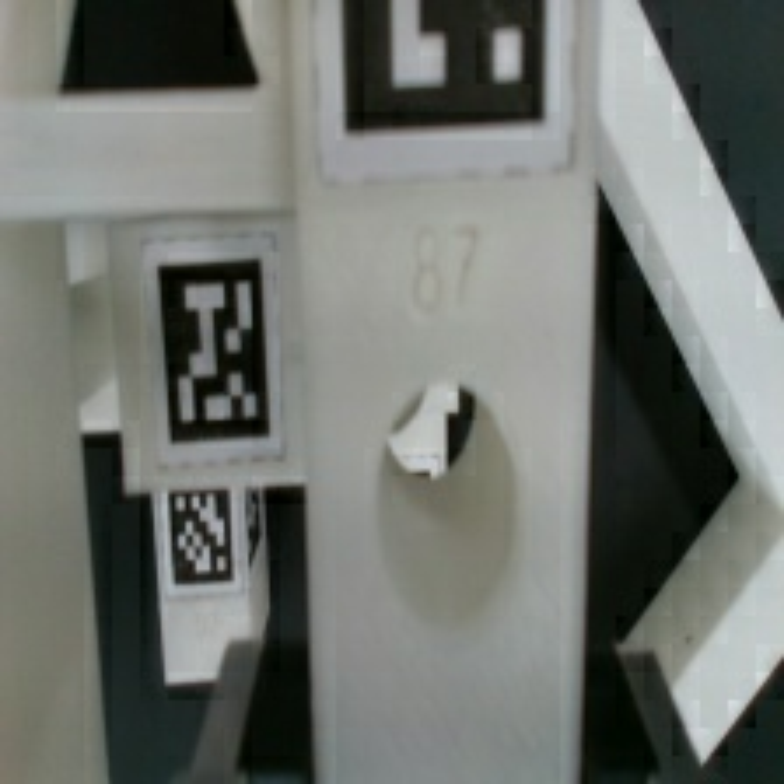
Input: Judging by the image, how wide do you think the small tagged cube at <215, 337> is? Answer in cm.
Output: 2.7 centimeters
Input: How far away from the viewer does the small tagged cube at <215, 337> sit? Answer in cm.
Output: 12.3 centimeters
